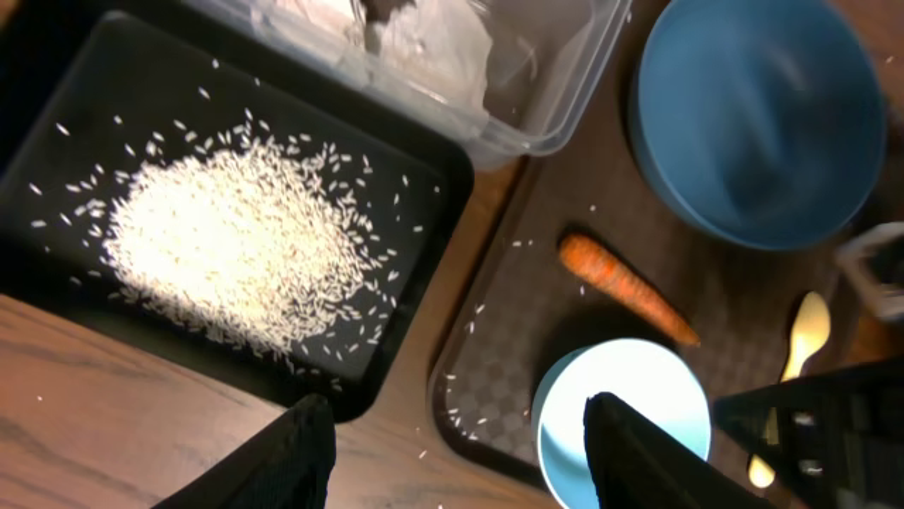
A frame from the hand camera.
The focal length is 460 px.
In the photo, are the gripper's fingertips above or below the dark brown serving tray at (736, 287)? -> Below.
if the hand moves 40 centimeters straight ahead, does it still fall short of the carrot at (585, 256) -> No.
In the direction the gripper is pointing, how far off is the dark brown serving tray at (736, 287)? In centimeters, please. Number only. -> 24.7
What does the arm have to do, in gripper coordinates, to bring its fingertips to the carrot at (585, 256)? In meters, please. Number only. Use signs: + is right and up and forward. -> (+0.092, -0.071, +0.221)
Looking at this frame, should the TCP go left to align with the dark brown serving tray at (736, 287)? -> No.
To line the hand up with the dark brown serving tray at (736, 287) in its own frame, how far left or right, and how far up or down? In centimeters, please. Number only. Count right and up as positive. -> (+22.6, -11.2)
